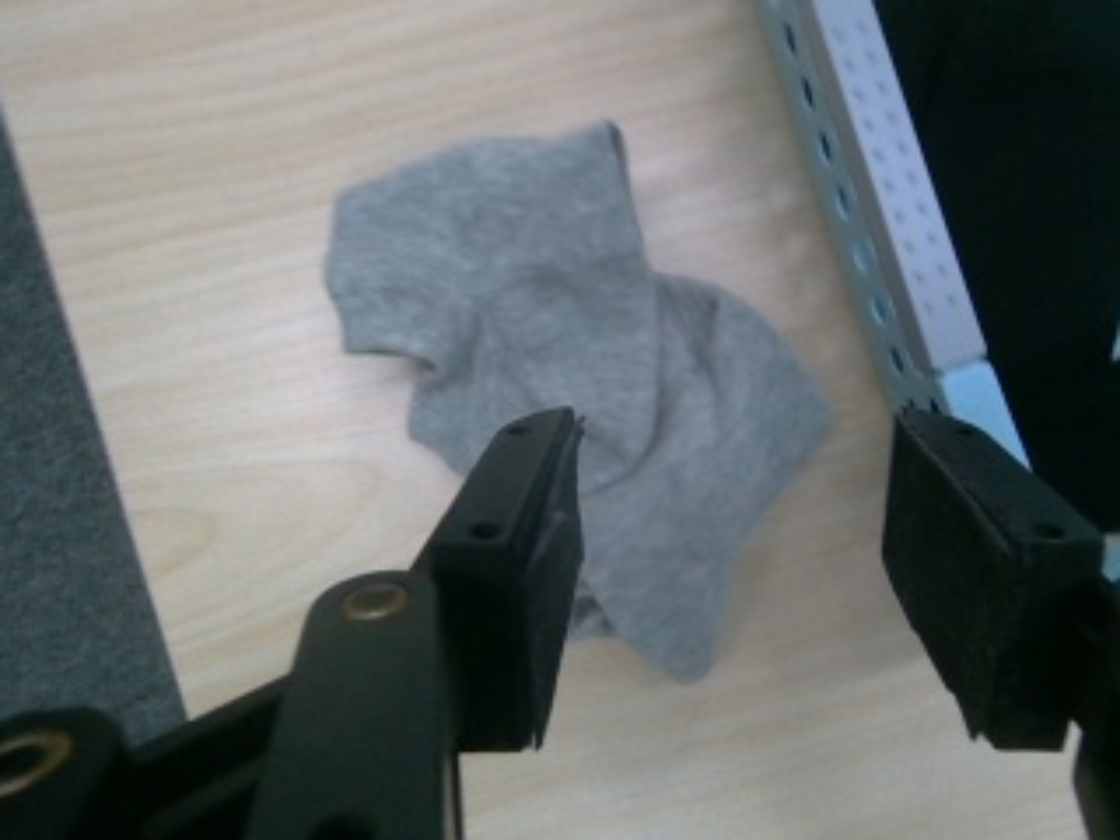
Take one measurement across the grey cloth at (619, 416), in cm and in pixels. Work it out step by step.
Physical size ≈ 13.3 cm
Edges: (421, 161), (730, 559)
Size in the image = √((730 - 421)² + (559 - 161)²) = 504 px
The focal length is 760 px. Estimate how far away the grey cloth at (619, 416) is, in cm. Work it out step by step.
Distance from the camera = focal length · physical size / size in the image = 760 · 13.3 / 504 = 20.1 cm
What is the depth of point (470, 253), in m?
0.20
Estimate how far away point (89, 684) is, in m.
0.88
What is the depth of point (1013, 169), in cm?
21.3
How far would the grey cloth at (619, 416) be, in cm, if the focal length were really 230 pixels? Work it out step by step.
Distance from the camera = focal length · physical size / size in the image = 230 · 13.3 / 504 = 6.1 cm
